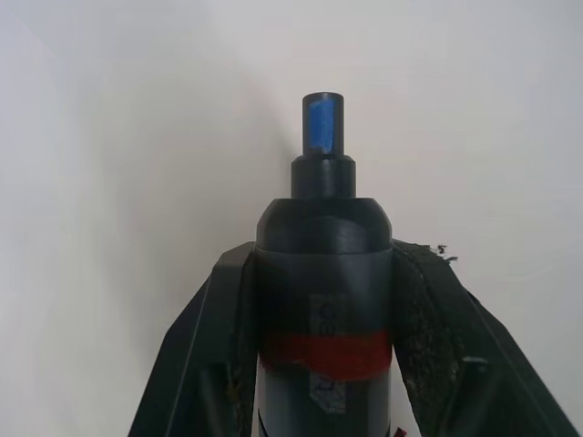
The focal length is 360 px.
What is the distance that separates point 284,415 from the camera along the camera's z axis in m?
0.079

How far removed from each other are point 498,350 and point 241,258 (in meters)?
0.052

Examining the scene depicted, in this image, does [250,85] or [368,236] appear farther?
[250,85]

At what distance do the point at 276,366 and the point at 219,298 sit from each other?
24 millimetres

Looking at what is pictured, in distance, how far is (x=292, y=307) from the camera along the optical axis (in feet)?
0.254

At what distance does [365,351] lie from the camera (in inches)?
2.99

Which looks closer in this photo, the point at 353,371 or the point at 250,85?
the point at 353,371

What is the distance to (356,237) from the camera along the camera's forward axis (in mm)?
76

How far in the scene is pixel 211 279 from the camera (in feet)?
0.244

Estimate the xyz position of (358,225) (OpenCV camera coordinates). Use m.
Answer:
(0.013, 0.002, 0.077)

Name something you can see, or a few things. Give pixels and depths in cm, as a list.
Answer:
- electric screwdriver (323, 301): 7.5 cm

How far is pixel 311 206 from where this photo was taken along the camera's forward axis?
79 mm

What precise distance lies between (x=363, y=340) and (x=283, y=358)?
0.018m

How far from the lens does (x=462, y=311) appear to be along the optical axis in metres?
0.065

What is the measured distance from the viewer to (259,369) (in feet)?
0.280

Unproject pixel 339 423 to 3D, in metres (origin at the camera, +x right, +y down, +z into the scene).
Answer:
(0.009, 0.044, 0.077)

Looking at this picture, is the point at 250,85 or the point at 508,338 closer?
the point at 508,338

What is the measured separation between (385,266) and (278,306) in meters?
0.025
